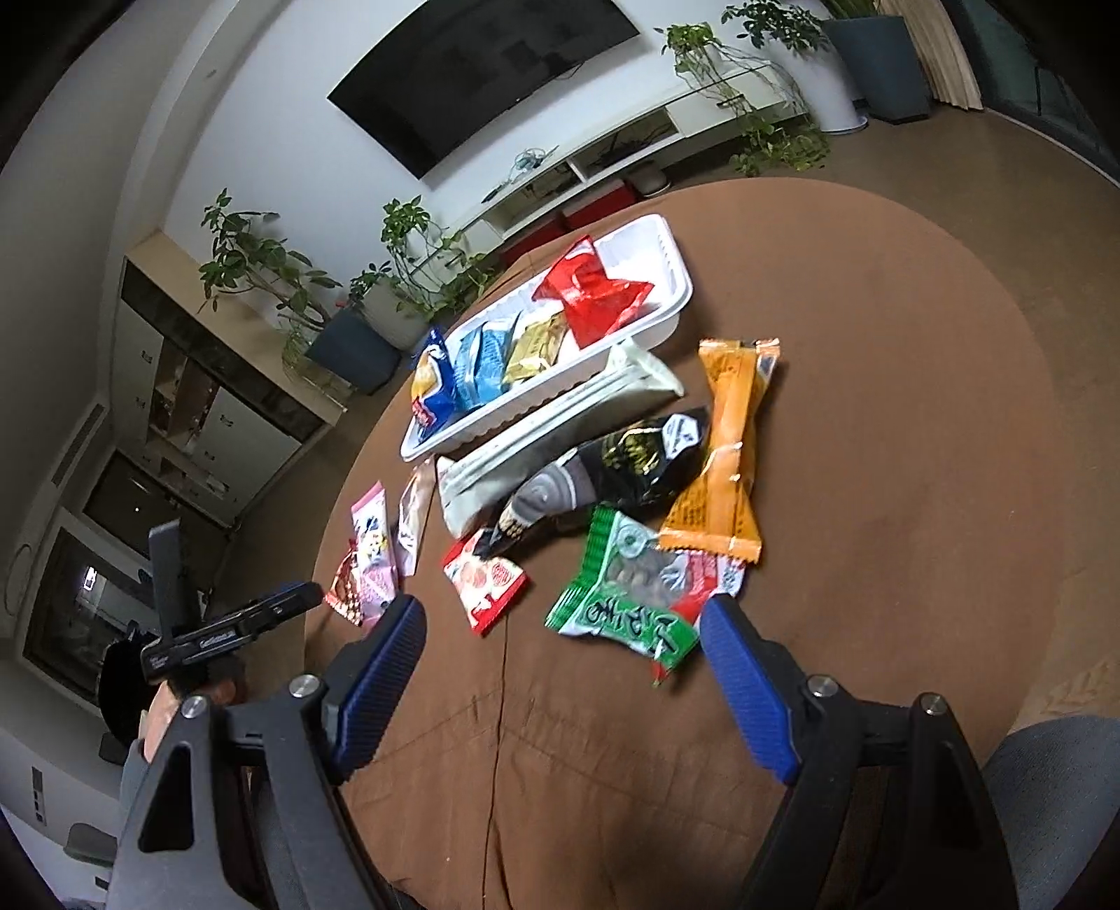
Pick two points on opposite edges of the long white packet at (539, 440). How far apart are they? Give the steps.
True span ≈ 16.6 cm
Opposite edges: (442, 504), (661, 361)
Span in the image = √((661 − 442)² + (504 − 361)²) = 262 px
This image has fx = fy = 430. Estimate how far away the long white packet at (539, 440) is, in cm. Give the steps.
Depth = focal length × true span / span in the image = 430 × 16.6 / 262 = 27.2 cm
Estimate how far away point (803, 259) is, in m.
0.243
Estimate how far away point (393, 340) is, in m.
2.240
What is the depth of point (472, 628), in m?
0.243
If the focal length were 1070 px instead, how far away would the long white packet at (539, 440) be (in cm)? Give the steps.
Depth = focal length × true span / span in the image = 1070 × 16.6 / 262 = 67.8 cm
